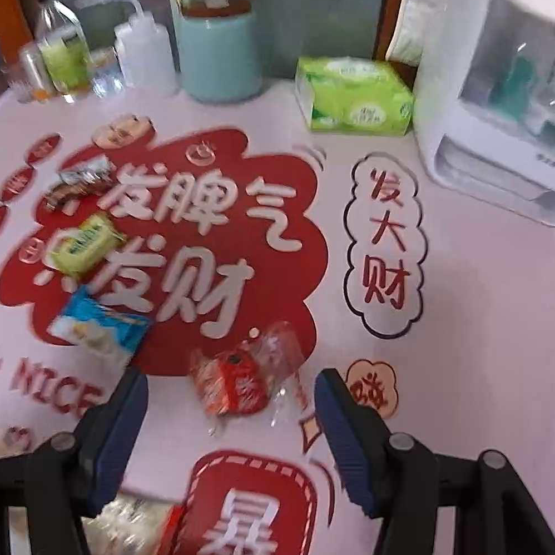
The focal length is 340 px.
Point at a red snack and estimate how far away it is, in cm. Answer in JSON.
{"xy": [231, 385], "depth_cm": 21.4}
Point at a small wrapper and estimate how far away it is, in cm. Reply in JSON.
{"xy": [83, 250], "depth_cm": 29.0}
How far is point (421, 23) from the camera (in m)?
0.259
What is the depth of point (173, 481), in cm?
21.3
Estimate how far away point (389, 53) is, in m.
0.316
